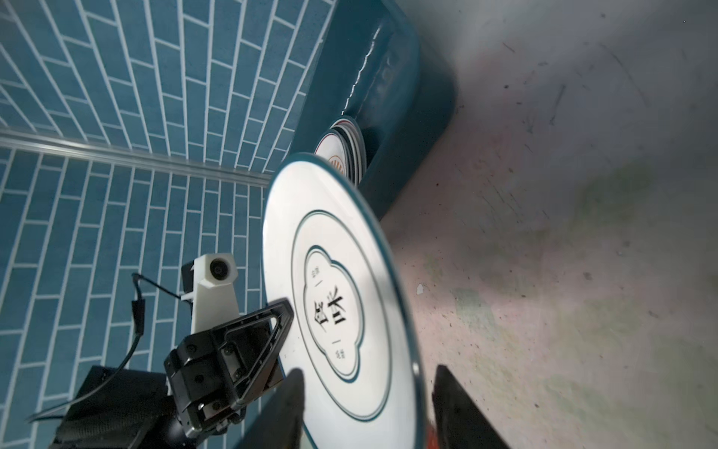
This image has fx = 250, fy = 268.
Between the point at <278, 219> and the point at <417, 148>, the object deeper in the scene is the point at <417, 148>.
The z-distance from the camera to the point at <603, 414> is 148 mm.
Looking at the point at <653, 130> and the point at <335, 103>, the one further back is the point at <335, 103>.
Going straight from the point at <653, 130> to the point at <335, 103> covers 385 mm.
The distance from the camera to the point at <180, 41> is 435 mm.
